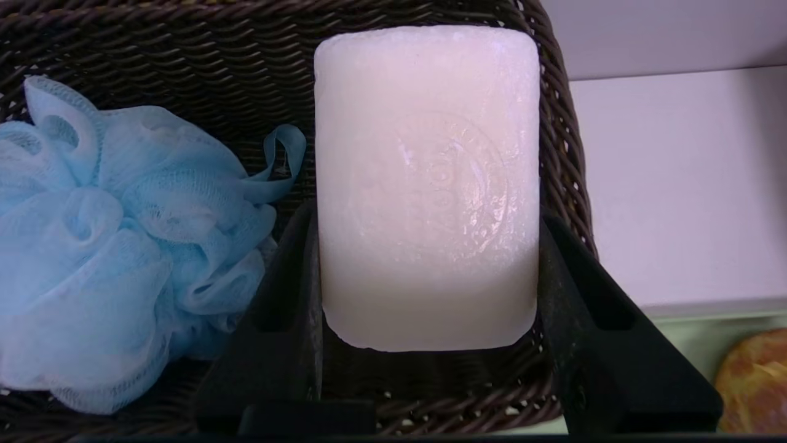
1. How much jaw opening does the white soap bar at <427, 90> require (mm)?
~61mm
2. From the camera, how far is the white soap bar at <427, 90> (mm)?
~101mm
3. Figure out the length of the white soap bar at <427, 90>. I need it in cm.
~8.6cm
